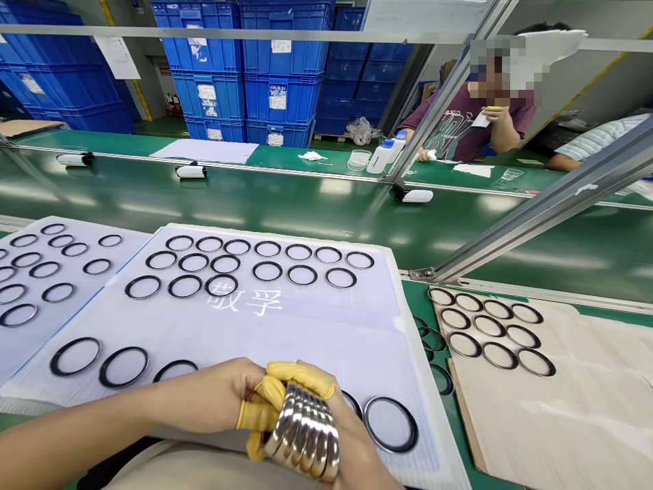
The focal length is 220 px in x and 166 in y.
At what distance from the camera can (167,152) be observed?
0.955 metres

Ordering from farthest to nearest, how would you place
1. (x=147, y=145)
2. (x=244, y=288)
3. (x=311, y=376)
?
(x=147, y=145) > (x=244, y=288) > (x=311, y=376)

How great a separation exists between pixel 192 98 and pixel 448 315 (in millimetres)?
1802

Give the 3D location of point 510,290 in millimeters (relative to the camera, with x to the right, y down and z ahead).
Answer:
(441, 149, 677)

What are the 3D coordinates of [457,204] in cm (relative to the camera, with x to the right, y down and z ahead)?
(95.9, -41.9, 194.2)

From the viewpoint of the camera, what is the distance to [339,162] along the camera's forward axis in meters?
1.143

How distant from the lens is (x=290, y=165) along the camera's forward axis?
3.391ft

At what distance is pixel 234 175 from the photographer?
1629 mm

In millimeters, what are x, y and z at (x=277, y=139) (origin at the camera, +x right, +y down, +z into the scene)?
(-336, -954, 1390)

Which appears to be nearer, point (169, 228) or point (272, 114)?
point (169, 228)

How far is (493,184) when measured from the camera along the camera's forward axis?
51.15 inches

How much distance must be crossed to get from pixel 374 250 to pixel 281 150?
3.500ft

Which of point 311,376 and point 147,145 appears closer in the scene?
point 311,376

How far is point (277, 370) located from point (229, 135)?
1.704m

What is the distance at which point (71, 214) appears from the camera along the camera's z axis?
1083 millimetres

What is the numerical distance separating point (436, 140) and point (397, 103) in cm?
332.4

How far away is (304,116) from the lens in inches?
51.12

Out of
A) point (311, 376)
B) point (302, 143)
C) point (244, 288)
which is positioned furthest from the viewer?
point (302, 143)

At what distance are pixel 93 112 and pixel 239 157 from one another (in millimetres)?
1275

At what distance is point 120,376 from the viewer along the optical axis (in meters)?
0.217

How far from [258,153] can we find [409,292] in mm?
1100

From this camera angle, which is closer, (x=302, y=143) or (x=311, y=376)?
(x=311, y=376)

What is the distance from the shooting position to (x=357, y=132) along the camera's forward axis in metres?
3.549
